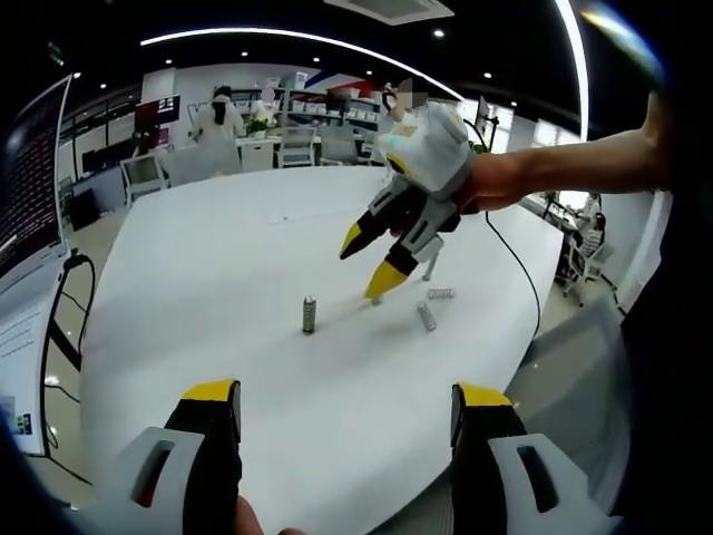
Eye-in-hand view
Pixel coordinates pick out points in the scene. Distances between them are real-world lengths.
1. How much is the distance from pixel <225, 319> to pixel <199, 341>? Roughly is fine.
Close to 5 cm.
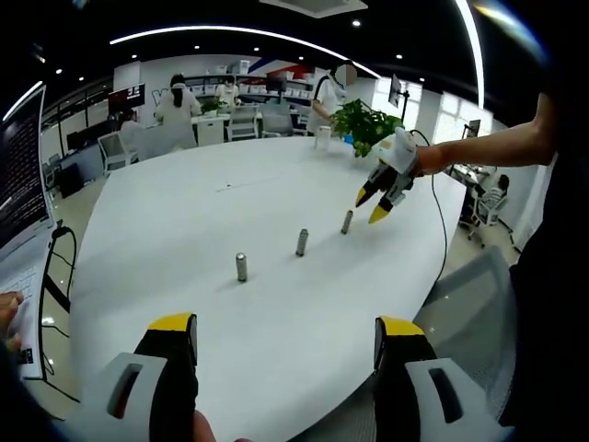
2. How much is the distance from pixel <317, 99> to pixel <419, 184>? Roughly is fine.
Close to 108 cm.
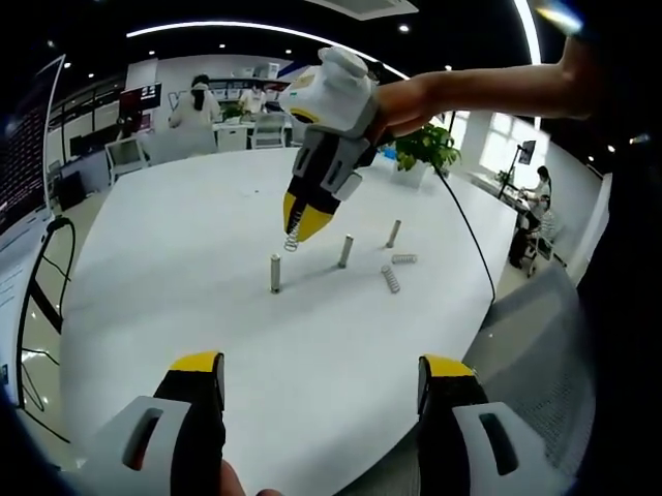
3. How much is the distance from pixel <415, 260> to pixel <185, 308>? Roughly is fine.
Close to 40 cm.
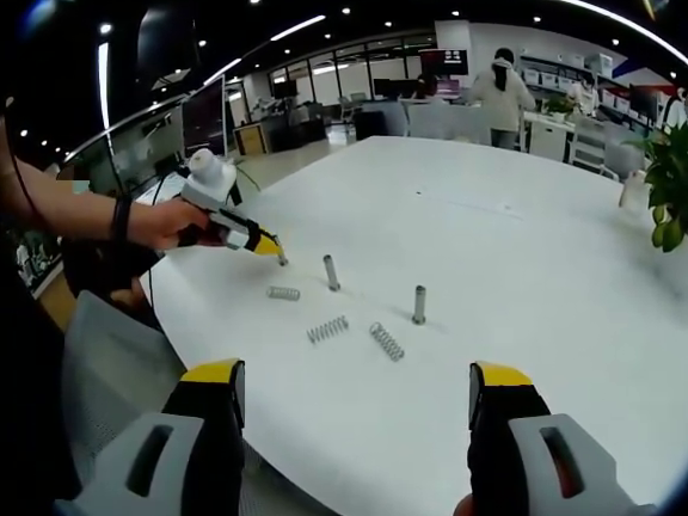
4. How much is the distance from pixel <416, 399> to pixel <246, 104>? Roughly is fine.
Close to 673 cm.
